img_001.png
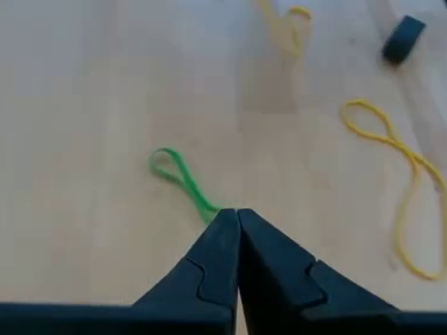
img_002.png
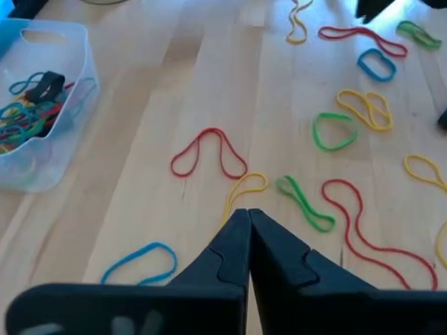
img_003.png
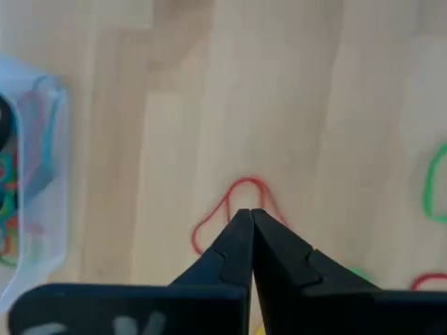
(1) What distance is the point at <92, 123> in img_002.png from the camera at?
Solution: 37.1 cm
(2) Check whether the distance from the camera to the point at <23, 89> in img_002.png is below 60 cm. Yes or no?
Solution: Yes
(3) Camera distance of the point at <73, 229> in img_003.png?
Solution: 26.7 cm
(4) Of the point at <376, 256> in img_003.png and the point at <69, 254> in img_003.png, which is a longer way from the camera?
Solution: The point at <69, 254> in img_003.png
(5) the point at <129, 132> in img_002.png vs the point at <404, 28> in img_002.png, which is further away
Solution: The point at <404, 28> in img_002.png
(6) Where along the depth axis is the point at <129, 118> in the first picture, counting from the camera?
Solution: 26.1 cm
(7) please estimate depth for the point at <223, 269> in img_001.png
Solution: 7.0 cm
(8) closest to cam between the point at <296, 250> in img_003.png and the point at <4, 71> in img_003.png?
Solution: The point at <296, 250> in img_003.png
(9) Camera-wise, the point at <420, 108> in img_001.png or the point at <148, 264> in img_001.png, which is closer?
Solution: The point at <148, 264> in img_001.png
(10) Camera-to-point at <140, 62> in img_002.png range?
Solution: 43.6 cm
